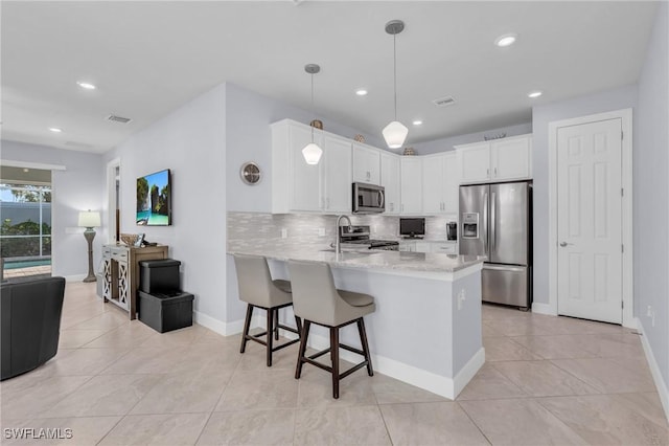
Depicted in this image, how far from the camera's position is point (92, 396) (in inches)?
86.4

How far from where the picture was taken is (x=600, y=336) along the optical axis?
3273 millimetres

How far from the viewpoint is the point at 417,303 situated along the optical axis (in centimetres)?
228

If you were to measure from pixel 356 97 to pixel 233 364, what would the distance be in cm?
316

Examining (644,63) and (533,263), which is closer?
(644,63)

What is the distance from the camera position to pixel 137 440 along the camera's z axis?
5.70 feet

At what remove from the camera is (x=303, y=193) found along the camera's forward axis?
388 cm

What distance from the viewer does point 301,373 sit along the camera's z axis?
2.50m

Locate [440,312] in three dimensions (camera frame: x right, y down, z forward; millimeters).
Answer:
(718, 605, 2156)

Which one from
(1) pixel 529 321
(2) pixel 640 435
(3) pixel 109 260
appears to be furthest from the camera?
(3) pixel 109 260

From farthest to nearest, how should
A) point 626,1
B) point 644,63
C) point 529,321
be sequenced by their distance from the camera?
point 529,321 > point 644,63 > point 626,1

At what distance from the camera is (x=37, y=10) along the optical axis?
2258mm

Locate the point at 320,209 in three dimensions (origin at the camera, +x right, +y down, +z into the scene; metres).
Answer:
(-0.18, -0.17, 4.12)

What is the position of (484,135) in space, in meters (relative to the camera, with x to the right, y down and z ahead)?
(2.51, -1.46, 5.33)

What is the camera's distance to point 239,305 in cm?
353

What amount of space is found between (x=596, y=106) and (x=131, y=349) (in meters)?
5.69

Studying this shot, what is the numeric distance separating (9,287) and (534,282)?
535 centimetres

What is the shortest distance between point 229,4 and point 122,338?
3.26 meters

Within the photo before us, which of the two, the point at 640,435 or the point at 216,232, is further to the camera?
the point at 216,232

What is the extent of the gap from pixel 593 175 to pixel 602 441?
124 inches

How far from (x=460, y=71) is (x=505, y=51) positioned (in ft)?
1.47

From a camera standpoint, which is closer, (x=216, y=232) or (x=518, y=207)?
(x=216, y=232)

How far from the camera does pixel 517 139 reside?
438cm
